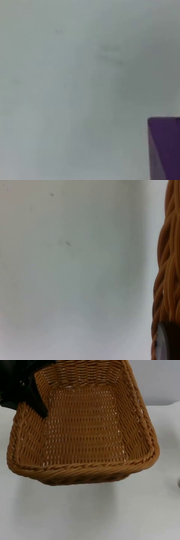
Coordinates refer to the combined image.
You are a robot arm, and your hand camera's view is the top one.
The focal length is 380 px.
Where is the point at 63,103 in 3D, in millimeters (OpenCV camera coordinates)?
(-25, 12, 346)

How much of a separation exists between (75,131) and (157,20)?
13.2 centimetres

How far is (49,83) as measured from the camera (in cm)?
35.2

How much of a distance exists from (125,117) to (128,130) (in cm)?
1.2

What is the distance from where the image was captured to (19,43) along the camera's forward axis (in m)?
0.363

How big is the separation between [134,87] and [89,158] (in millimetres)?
78

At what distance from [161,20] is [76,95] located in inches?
4.22

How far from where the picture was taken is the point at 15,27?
0.368 m

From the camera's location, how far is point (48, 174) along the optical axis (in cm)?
32.8

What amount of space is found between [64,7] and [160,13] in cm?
9.2

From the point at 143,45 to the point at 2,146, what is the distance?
0.526ft

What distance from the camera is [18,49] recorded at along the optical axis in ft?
1.185

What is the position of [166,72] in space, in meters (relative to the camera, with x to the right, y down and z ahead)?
(0.070, -0.016, 0.354)

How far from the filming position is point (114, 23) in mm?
368

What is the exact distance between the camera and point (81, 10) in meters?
0.372

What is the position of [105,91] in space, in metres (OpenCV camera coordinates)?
(0.015, 0.001, 0.349)

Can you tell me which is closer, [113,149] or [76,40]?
[113,149]

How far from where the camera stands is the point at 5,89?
35.0 centimetres

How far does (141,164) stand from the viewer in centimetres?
33.1

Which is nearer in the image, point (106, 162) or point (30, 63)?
point (106, 162)

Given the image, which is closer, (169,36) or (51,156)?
(51,156)
